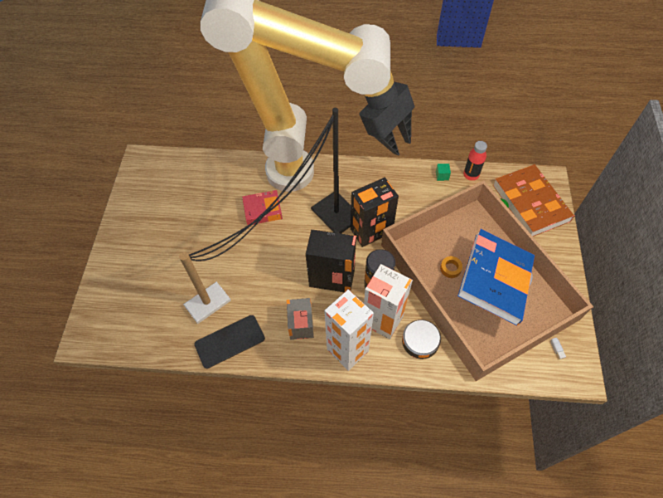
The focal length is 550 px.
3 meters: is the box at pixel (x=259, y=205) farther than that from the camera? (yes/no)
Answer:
no
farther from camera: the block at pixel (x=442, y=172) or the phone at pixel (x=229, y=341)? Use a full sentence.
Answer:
Of the block at pixel (x=442, y=172) and the phone at pixel (x=229, y=341), the one with the larger depth is the block.
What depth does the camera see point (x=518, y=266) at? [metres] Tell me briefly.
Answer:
From the lens, point (x=518, y=266) is about 1.24 meters away.
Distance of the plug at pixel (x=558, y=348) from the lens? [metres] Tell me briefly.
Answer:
The plug at pixel (x=558, y=348) sits 1.22 meters from the camera.
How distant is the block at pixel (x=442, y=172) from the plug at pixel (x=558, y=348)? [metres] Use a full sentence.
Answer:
The distance separating the plug at pixel (x=558, y=348) and the block at pixel (x=442, y=172) is roughly 0.53 meters.
